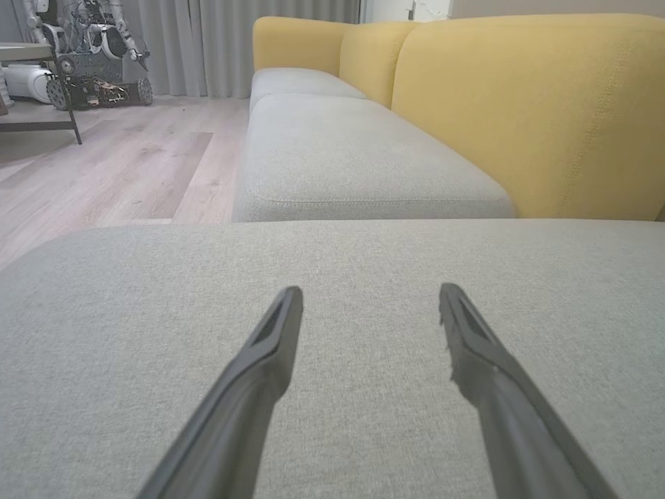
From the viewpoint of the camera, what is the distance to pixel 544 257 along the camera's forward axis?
0.369m

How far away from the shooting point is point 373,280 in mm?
324

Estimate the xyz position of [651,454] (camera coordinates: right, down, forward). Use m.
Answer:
(0.200, 0.129, 0.184)

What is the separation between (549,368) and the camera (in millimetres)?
236

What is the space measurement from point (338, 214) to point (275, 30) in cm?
249.1

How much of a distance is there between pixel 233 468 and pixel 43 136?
2.582 m

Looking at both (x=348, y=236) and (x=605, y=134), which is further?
(x=605, y=134)

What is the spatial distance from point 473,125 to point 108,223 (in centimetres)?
117.1

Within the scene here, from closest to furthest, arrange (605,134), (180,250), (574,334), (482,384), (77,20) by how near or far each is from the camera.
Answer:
(482,384) → (574,334) → (180,250) → (605,134) → (77,20)

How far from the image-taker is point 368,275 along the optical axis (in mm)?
333

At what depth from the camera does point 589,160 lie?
23.41 inches

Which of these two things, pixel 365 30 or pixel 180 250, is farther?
pixel 365 30

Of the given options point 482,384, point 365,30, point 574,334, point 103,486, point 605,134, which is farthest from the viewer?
point 365,30

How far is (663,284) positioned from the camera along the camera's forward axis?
33.2 cm

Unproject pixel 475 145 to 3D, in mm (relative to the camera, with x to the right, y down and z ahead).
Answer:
(377, -276, 889)

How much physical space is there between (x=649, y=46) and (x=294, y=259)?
674 millimetres

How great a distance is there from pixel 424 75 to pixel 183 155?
4.130ft

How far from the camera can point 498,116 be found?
31.37 inches

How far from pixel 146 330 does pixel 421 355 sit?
0.684 ft

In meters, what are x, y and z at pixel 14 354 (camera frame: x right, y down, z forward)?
(-0.227, 0.075, 0.256)

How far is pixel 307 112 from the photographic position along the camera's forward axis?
1088mm

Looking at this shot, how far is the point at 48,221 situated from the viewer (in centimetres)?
119.4

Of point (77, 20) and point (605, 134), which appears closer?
point (605, 134)
